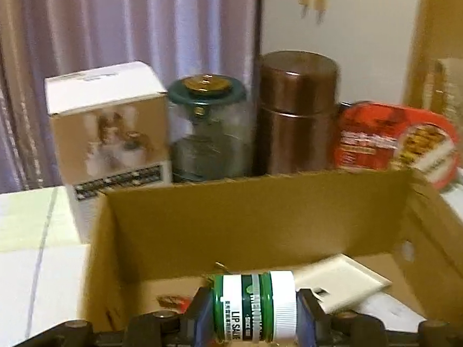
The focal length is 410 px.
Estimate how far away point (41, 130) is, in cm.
124.2
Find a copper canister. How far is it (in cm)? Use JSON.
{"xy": [295, 122], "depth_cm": 50.9}
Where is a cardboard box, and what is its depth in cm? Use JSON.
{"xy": [109, 114], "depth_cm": 40.7}
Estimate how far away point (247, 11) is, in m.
1.272
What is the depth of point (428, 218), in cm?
39.8
